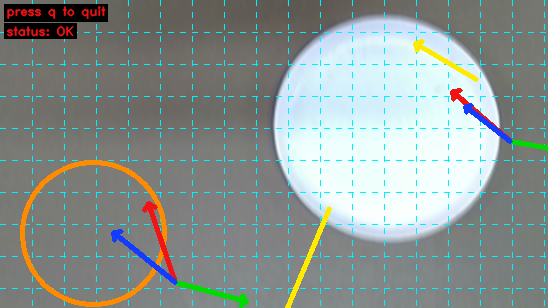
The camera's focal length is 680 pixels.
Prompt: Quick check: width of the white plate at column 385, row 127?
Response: 0.184 m

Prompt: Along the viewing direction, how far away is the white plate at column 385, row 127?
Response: 0.556 m

